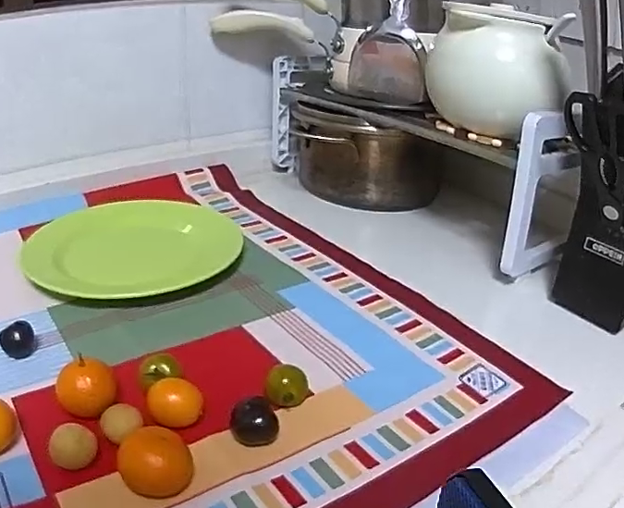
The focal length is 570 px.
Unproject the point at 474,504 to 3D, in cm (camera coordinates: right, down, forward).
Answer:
(3.2, 4.5, 9.5)

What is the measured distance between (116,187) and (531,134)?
485 millimetres

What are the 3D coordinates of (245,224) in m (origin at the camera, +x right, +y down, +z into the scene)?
(-0.074, -0.033, 0.639)

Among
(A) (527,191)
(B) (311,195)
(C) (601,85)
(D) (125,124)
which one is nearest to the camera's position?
(C) (601,85)

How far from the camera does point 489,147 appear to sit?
526 millimetres

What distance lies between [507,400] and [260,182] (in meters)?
0.486

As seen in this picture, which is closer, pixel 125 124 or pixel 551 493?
pixel 551 493

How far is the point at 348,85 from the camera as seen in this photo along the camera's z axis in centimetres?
66.7

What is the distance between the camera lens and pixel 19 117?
23.22 inches

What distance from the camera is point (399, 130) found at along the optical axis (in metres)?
0.647

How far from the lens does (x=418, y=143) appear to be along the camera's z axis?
67.6 centimetres

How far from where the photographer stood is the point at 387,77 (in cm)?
62.9

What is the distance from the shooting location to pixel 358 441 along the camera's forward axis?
34.1 centimetres

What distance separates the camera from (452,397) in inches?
15.24

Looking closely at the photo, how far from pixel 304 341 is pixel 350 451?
0.120 metres

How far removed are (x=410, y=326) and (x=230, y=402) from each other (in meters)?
0.175

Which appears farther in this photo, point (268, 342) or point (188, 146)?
point (188, 146)

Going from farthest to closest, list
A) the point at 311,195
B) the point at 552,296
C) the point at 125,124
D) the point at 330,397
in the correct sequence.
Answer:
the point at 311,195 → the point at 125,124 → the point at 552,296 → the point at 330,397

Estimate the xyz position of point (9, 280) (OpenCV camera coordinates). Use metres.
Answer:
(-0.289, 0.023, 0.492)

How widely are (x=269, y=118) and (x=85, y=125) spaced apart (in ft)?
0.890

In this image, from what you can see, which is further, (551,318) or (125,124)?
(125,124)

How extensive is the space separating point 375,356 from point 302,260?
167 millimetres

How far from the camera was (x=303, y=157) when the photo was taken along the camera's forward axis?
73.3 cm
